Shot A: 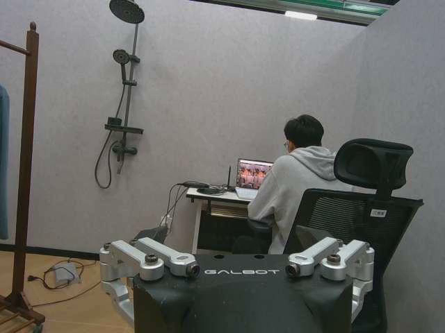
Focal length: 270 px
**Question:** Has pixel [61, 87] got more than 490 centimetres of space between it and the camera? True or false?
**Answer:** false

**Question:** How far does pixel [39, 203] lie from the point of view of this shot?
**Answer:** approximately 217 centimetres

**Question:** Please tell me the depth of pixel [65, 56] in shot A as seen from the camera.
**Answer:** approximately 210 centimetres

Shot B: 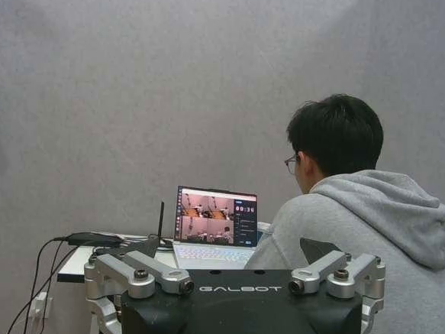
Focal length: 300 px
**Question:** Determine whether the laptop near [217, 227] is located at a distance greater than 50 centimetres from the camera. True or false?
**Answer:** true

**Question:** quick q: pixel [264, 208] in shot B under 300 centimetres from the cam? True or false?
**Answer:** true

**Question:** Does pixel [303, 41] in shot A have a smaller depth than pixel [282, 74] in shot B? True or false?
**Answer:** false

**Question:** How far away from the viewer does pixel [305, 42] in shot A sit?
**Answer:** approximately 214 centimetres

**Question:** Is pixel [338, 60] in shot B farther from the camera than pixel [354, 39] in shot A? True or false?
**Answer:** false

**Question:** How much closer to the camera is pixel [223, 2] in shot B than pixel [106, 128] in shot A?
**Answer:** 62 centimetres

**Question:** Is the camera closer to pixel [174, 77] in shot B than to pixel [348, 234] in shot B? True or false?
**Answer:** false

